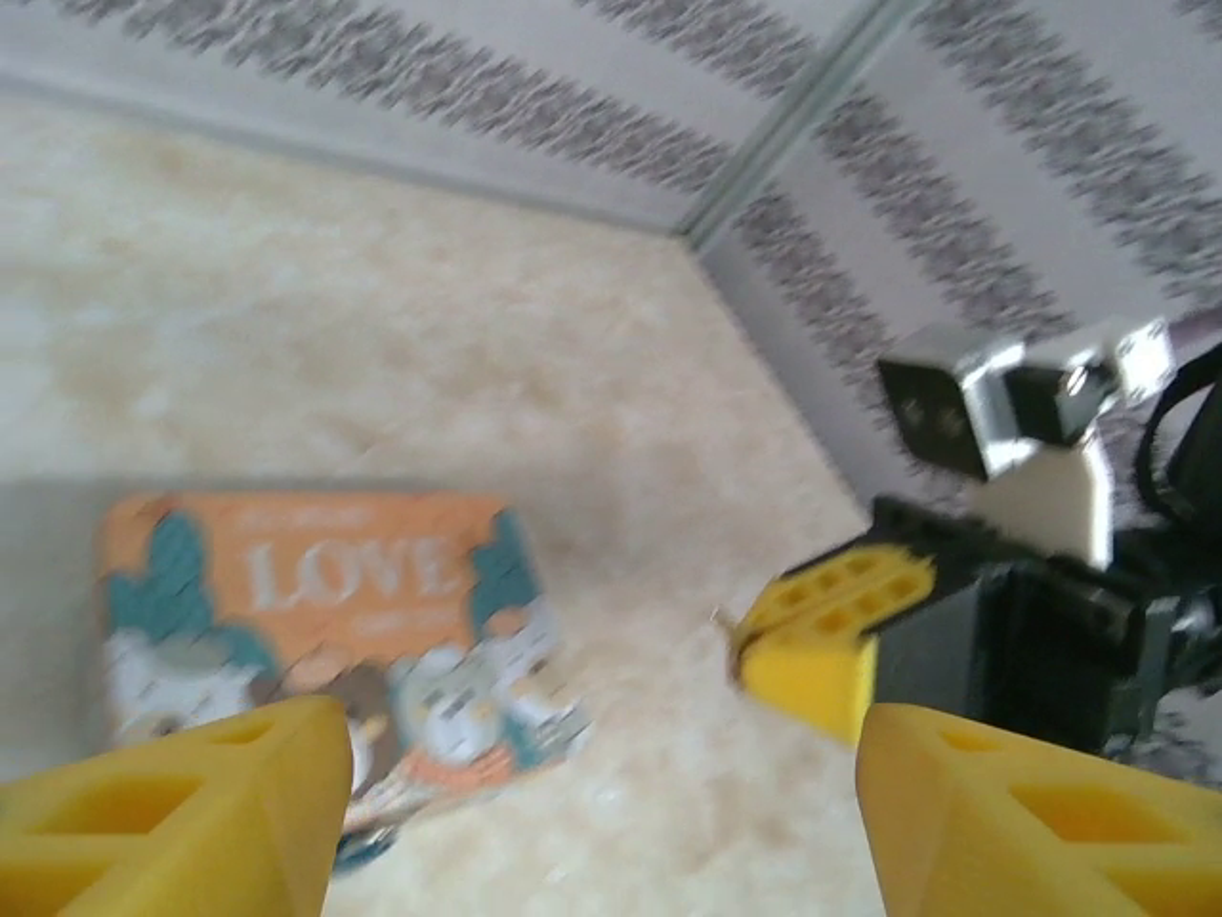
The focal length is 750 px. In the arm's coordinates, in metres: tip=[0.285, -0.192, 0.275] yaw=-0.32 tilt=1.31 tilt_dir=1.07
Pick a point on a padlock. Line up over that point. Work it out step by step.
Padlock: at (373, 849)
Going straight down, the gripper lands: below the image
Offset right in the image ≈ 0.057 m
Offset up in the image ≈ 0.065 m
Image right, in the arm's axes = (cos(yaw), sin(yaw)) = (cos(-0.32), sin(-0.32)) = (0.949, -0.315)
Image up, in the arm's axes = (-sin(yaw), cos(yaw)) = (0.315, 0.949)
Move = offset right * image right + offset up * image up = 0.057 * (0.949, -0.315) + 0.065 * (0.315, 0.949) = (0.075, 0.044) m
New position = tip + move = (0.285, -0.192) + (0.075, 0.044) = (0.360, -0.148) m
Distance to move = sqrt(0.075^2 + 0.044^2) = 0.087 m
Already lined up (within 0.02 m)? 0.087 >= 0.02, so no
